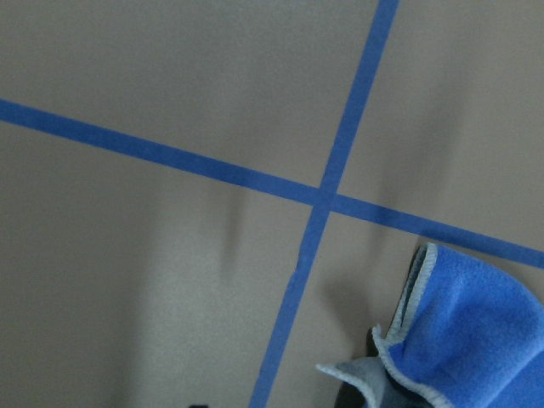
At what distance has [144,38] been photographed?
7.48 inches

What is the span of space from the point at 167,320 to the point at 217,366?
0.131ft

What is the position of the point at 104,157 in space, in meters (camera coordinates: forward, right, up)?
(0.198, -0.085, 0.023)

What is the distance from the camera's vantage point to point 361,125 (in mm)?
207

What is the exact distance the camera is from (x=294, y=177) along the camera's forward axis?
209 mm

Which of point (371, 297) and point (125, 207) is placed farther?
point (371, 297)

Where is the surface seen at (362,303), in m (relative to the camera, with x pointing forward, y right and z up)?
(0.226, 0.051, -0.058)

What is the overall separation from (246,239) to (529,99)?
17.2 cm

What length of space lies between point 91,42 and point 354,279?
0.183 metres

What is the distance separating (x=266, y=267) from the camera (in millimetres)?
217

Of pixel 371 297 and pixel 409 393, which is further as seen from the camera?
pixel 371 297

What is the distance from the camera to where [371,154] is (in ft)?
0.691

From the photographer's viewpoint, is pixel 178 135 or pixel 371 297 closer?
pixel 178 135

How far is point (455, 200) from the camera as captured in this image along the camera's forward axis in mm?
220

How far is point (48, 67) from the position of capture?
0.618 feet

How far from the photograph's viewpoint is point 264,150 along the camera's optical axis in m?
0.205

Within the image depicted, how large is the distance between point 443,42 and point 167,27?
0.458ft

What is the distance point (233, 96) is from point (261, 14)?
4.2 cm

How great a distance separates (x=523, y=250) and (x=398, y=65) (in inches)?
5.14

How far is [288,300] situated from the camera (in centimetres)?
22.2

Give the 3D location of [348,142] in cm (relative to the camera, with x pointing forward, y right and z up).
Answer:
(20.8, 4.0, 3.2)
